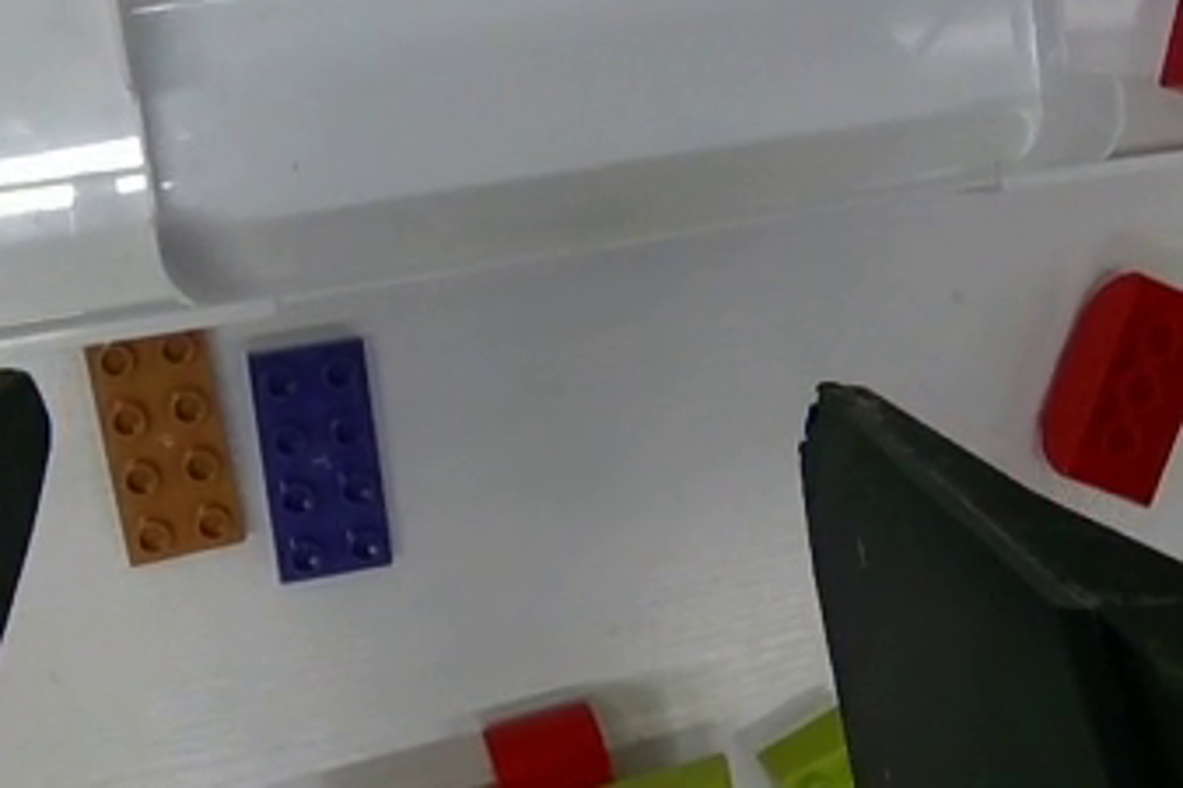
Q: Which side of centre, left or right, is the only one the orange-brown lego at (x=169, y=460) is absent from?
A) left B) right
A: B) right
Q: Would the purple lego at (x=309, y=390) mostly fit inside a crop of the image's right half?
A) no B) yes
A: A) no
